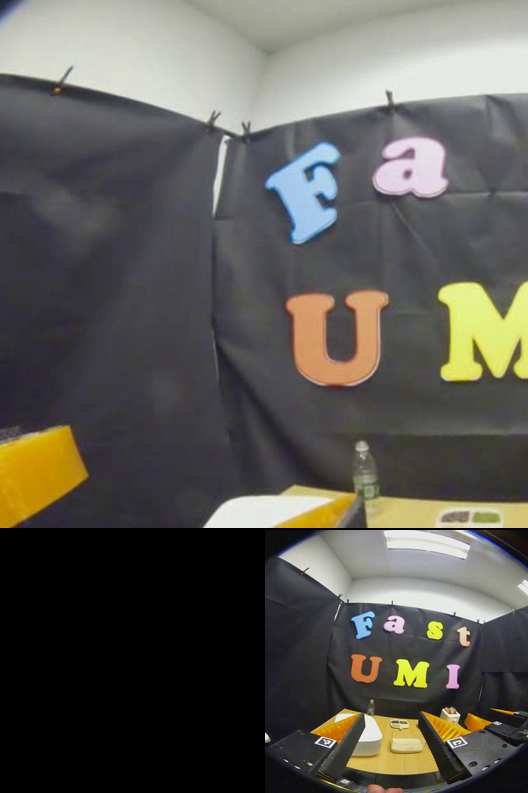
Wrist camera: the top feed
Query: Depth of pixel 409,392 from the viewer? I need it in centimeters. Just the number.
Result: 103.1
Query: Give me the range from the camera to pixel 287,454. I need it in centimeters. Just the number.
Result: 120.3
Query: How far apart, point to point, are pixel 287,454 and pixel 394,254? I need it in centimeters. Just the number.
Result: 79.2
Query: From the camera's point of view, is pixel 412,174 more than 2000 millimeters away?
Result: nope
